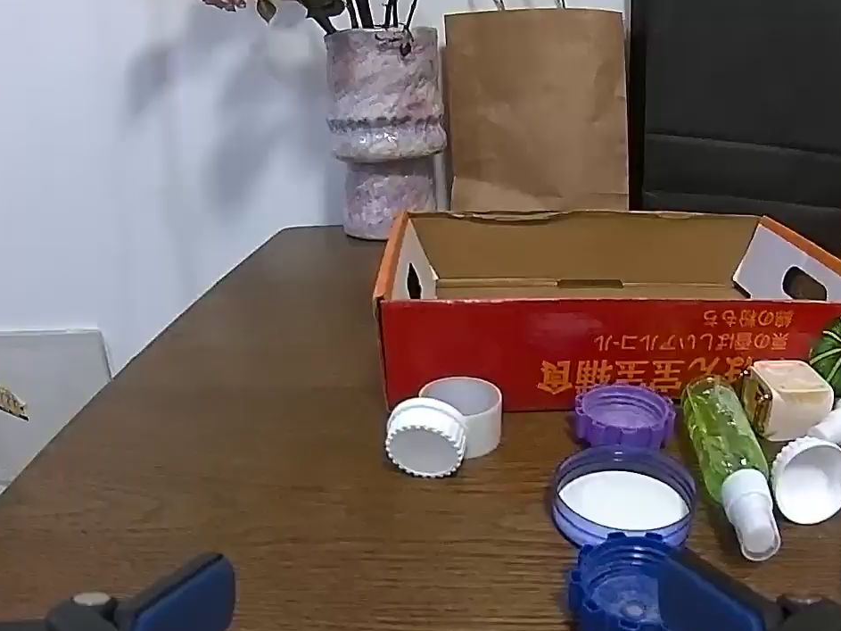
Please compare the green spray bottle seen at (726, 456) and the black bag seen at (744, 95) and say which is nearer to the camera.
The green spray bottle, I think.
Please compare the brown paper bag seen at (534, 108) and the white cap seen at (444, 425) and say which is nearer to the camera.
The white cap, I think.
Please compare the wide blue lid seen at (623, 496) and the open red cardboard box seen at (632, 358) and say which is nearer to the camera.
The wide blue lid, I think.
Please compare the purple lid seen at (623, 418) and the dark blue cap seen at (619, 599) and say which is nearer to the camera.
The dark blue cap, I think.
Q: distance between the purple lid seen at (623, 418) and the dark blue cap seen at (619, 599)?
Best guess: 12.6 centimeters.
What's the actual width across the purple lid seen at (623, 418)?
Approximately 5.4 centimeters.
